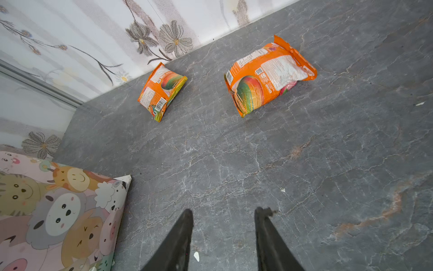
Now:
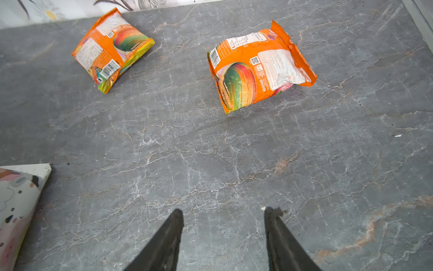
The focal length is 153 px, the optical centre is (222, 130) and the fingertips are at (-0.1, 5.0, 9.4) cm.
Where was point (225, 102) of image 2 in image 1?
[240, 108]
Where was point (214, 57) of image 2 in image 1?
[229, 77]
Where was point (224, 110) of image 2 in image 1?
[240, 114]
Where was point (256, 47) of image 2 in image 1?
[259, 60]
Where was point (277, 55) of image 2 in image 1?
[277, 62]
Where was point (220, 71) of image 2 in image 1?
[234, 86]
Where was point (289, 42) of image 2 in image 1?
[289, 48]
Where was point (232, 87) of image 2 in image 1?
[244, 96]
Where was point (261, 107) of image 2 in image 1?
[273, 107]
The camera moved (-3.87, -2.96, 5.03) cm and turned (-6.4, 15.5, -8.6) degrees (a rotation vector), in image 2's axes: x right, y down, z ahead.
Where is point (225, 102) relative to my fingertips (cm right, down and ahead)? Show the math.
Match in image 1: (240, 108)
Lens distortion: small
With the camera's turn undone = (240, 108) rotated by (6.4, -15.5, 8.6) degrees = (203, 90)
Disparity in x = 203 − 225 = -22 px
Pixels from centre = 203 − 222 = -19 px
Depth = (focal length × move right − pixels from centre × move ahead) / disparity = (153 × (-3.87) − (-19) × 5.03) / (-22) = (-592.11 − (-95.57)) / (-22) = -496.54 / (-22) = 22.6 cm
Right of the camera ≈ 0.5 cm
Down from the camera ≈ -3.9 cm
From the fingertips = (right, down, depth) − fingertips = (0.5, -3.9, 22.6) − (-0.1, 5.0, 9.4) = (0.6, -8.9, 13.2) cm
Is that point where the fingertips would close? no
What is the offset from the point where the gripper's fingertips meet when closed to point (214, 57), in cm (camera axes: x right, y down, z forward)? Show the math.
Match in image 1: (229, 77)
Lens distortion: small
With the camera's turn undone = (229, 77) rotated by (6.4, -15.5, 8.6) degrees = (196, 54)
Disparity in x = 196 − 214 = -18 px
Pixels from centre = 196 − 222 = -26 px
Depth = (focal length × move right − pixels from centre × move ahead) / disparity = (153 × (-3.87) − (-26) × 5.03) / (-18) = (-592.11 − (-130.78)) / (-18) = -461.33 / (-18) = 25.6 cm
Right of the camera ≈ -1.3 cm
Down from the camera ≈ -11.3 cm
From the fingertips = (right, down, depth) − fingertips = (-1.3, -11.3, 25.6) − (-0.1, 5.0, 9.4) = (-1.2, -16.3, 16.2) cm
Is that point where the fingertips would close? no
